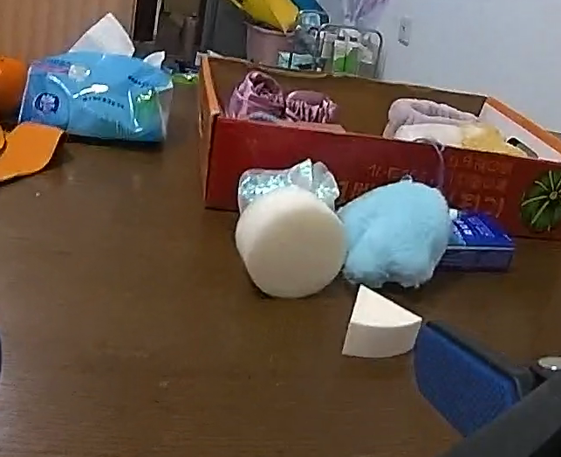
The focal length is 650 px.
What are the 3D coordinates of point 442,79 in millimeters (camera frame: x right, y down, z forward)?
(476, -422, 1821)

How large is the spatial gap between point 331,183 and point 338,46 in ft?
5.925

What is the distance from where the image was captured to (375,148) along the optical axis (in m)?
0.461

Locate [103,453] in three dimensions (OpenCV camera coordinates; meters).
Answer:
(-0.068, 0.090, 0.240)

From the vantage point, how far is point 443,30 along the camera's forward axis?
1.805 meters

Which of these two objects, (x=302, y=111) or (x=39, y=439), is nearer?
(x=39, y=439)

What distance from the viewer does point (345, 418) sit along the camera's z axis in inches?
11.41

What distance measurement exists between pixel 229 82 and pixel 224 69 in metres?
0.014

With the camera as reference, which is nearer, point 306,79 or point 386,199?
point 386,199

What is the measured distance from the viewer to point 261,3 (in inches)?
107.87

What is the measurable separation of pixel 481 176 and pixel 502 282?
8.9 cm

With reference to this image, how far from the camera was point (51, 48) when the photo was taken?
61.5 cm

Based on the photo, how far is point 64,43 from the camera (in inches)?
24.26

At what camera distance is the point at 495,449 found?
0.078 metres

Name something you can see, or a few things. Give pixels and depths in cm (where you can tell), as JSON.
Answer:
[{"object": "white wedge sponge", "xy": [379, 333], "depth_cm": 33.0}, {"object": "fluffy blue ball", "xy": [393, 232], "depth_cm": 39.9}, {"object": "red cardboard box", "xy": [388, 176]}, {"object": "shiny wrapped puff", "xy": [299, 176], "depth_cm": 40.3}, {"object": "small blue packet", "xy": [480, 238], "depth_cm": 44.2}, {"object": "white round sponge", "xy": [290, 243], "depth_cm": 35.9}]

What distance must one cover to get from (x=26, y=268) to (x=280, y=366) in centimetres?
15.4

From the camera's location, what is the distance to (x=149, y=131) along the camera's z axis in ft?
1.797

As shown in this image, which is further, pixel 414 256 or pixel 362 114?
pixel 362 114
